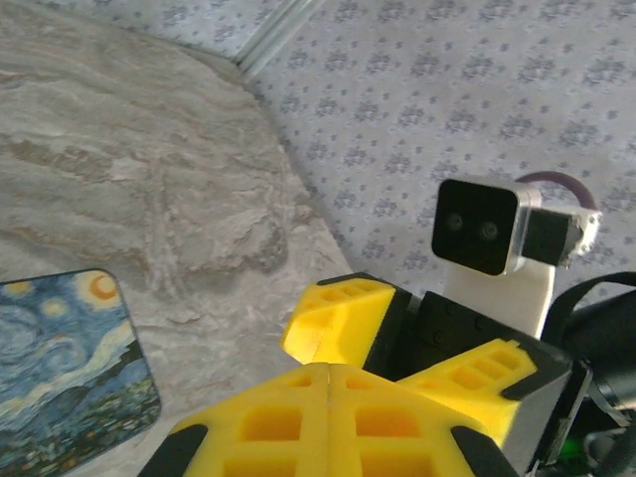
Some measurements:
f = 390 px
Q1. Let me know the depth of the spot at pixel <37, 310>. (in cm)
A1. Approx. 26.3 centimetres

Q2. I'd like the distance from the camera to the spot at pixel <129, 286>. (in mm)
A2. Approx. 400 millimetres

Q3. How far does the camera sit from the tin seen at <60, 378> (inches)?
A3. Approx. 10.0 inches

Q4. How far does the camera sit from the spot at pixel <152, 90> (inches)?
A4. Approx. 22.3 inches

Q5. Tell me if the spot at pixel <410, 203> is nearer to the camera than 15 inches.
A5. No

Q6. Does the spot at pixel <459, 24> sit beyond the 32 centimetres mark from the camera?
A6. Yes

